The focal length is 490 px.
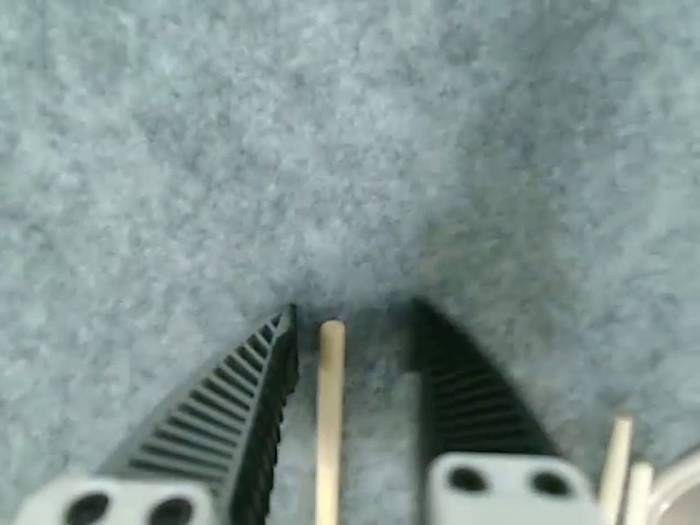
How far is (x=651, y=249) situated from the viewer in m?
0.13

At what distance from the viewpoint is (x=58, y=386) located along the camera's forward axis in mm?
111

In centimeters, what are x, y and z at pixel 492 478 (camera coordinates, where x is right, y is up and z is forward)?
(2.1, -3.2, 7.3)

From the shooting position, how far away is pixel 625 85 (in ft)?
0.37

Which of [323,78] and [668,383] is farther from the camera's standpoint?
[668,383]

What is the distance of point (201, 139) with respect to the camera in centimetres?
10.0

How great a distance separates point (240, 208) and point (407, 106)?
1.65 inches

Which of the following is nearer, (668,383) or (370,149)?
(370,149)

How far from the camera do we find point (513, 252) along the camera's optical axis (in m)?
0.12

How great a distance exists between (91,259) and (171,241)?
0.02 m

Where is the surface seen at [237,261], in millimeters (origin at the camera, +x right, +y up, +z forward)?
(-25, 1, 109)

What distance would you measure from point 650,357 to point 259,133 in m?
0.12

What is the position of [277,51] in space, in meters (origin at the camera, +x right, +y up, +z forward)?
(-0.014, 0.042, 0.098)

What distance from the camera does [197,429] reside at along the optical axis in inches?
3.44

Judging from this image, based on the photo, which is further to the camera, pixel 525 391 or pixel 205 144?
pixel 525 391

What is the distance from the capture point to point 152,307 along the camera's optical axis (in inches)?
4.29

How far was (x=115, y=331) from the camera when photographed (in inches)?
4.30

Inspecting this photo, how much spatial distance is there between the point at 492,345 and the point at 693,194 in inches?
2.50

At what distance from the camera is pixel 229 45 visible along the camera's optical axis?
0.10m

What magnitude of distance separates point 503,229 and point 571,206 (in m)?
0.02

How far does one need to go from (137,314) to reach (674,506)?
160 millimetres
